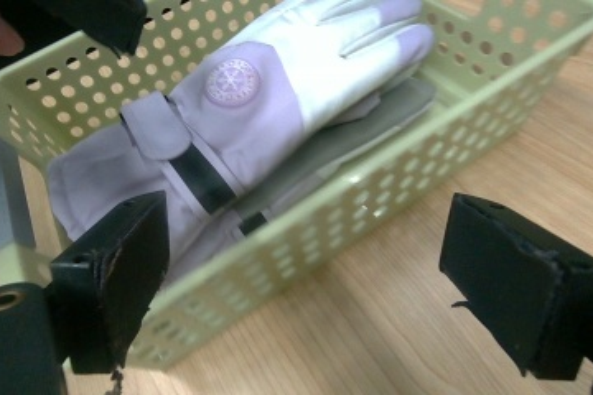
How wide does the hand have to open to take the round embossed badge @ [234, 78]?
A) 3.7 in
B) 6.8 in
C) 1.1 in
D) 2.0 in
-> C)
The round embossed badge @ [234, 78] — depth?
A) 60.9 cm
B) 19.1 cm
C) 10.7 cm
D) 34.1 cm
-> B)
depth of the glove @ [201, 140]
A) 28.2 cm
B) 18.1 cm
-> B)
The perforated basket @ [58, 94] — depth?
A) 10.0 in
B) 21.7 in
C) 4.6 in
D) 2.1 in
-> A)
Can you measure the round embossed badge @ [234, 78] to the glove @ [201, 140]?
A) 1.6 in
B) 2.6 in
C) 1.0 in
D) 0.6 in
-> A)
